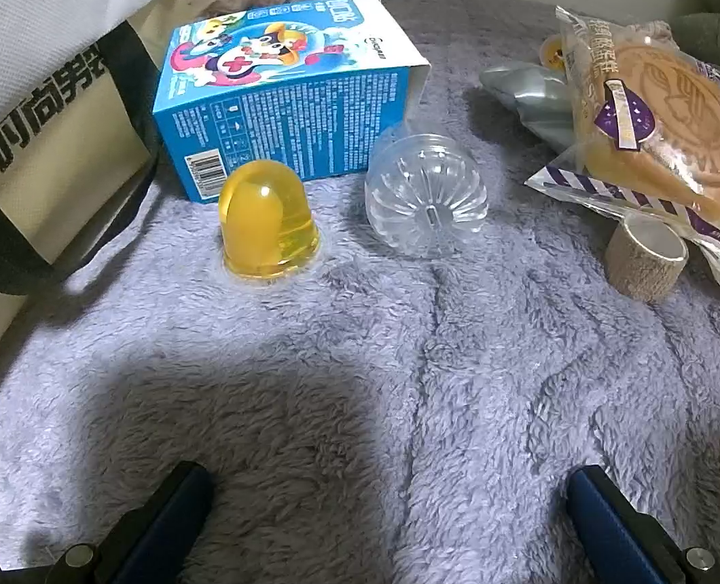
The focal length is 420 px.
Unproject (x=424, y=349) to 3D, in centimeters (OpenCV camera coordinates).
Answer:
(1.8, 1.6, 11.8)

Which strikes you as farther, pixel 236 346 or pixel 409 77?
pixel 409 77

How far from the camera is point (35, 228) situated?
122 mm

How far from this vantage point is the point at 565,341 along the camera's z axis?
0.118 m

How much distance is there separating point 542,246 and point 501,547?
0.109m

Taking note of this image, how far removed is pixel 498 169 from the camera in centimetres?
18.6

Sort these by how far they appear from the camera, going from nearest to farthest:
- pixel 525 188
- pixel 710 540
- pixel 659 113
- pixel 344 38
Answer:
pixel 710 540, pixel 659 113, pixel 344 38, pixel 525 188

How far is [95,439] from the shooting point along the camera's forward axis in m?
0.102

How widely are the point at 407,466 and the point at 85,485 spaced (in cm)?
9.3

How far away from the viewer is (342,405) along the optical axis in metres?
0.108

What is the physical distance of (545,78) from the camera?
18.5 cm

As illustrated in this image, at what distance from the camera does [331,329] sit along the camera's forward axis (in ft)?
0.411

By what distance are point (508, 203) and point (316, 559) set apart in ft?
0.494

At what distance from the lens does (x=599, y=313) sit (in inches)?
4.90

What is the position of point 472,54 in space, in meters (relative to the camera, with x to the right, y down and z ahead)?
(0.099, -0.225, 0.336)

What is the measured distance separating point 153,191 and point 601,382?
0.690 feet

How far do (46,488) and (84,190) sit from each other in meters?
0.116

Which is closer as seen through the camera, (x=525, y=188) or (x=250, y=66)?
(x=250, y=66)

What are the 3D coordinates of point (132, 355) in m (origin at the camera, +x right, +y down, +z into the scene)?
(-0.076, 0.019, 0.123)

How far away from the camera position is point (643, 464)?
3.44 inches

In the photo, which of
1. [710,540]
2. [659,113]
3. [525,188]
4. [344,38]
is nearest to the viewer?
[710,540]

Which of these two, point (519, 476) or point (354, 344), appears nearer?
point (519, 476)

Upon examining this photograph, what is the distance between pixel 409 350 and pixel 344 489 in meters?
0.044
